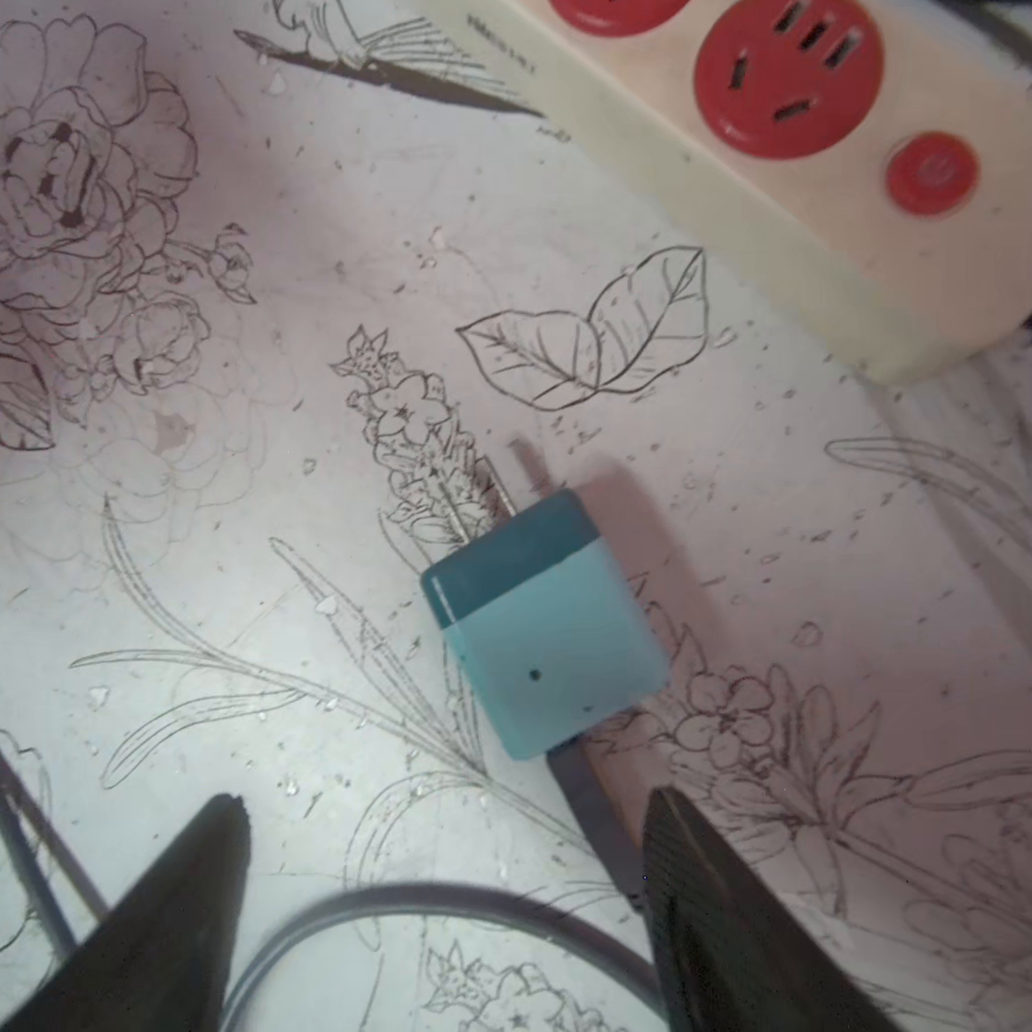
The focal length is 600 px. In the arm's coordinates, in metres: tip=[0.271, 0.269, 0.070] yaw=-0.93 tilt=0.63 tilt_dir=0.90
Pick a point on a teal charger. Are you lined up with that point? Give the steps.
Teal charger: pixel (543, 623)
Where the gripper would land if it went straight down: (490, 733)
Gap right in the picture ~ 0.015 m
Gap up in the picture ~ 0.028 m
Picture right, in the arm's axes = (cos(yaw), sin(yaw)) = (cos(-0.93), sin(-0.93)) = (0.598, -0.802)
Picture up, in the arm's axes = (-sin(yaw), cos(yaw)) = (0.802, 0.598)
Move = gap right * picture right + gap up * picture up = 0.015 * (0.598, -0.802) + 0.028 * (0.802, 0.598) = (0.031, 0.005) m
Goal = tip + move = (0.271, 0.269) + (0.031, 0.005) = (0.302, 0.274) m
Length of the move = sqrt(0.031**2 + 0.005**2) = 0.031 m
Lined up (within 0.02 m)? 0.031 >= 0.02, so no
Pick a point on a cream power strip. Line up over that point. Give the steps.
Cream power strip: pixel (880, 182)
Where the gripper would land if it went straight down: (490, 733)
Gap right in the picture ~ 0.084 m
Gap up in the picture ~ 0.112 m
Picture right, in the arm's axes = (cos(yaw), sin(yaw)) = (cos(-0.93), sin(-0.93)) = (0.598, -0.802)
Picture up, in the arm's axes = (-sin(yaw), cos(yaw)) = (0.802, 0.598)
Move = gap right * picture right + gap up * picture up = 0.084 * (0.598, -0.802) + 0.112 * (0.802, 0.598) = (0.140, 0.000) m
Goal = tip + move = (0.271, 0.269) + (0.140, 0.000) = (0.411, 0.269) m
Length of the move = sqrt(0.140**2 + 0.000**2) = 0.140 m
Lined up to begin with (within 0.02 m)? 0.140 >= 0.02, so no
